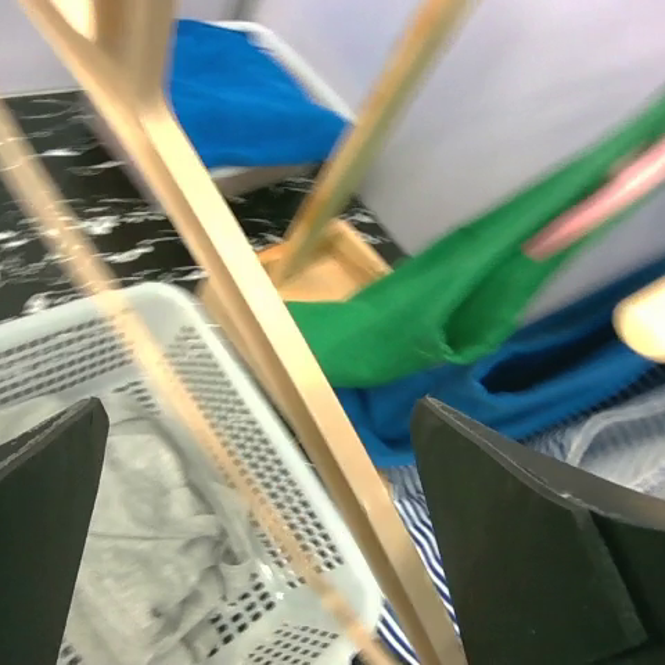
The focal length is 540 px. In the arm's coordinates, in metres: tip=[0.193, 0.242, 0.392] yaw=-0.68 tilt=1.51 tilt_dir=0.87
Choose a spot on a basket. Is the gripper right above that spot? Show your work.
Basket: pixel (58, 352)
Where the gripper would land: (117, 605)
Gap right in the image: about -0.079 m
Gap up in the image: about 0.197 m
Image right, in the arm's axes = (cos(yaw), sin(yaw)) = (cos(-0.68), sin(-0.68)) = (0.778, -0.629)
Image up, in the arm's axes = (-sin(yaw), cos(yaw)) = (0.629, 0.778)
Move = gap right * image right + gap up * image up = -0.079 * (0.778, -0.629) + 0.197 * (0.629, 0.778) = (0.062, 0.203) m
New position = tip + move = (0.193, 0.242) + (0.062, 0.203) = (0.255, 0.445) m
Length of the move = sqrt(0.062^2 + 0.203^2) = 0.212 m
Lined up (within 0.02 m)? 0.212 >= 0.02, so no
